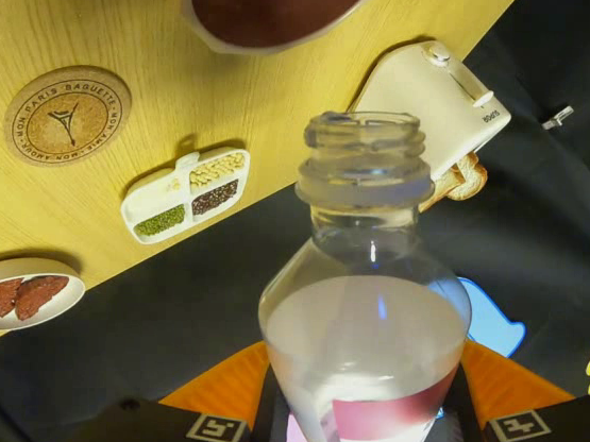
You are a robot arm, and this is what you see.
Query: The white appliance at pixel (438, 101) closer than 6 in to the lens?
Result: Nope.
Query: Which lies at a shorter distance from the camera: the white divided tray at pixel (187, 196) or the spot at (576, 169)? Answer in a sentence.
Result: The white divided tray at pixel (187, 196) is the nearer one.
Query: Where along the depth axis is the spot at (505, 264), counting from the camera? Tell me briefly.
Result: Close to 28.3 in.
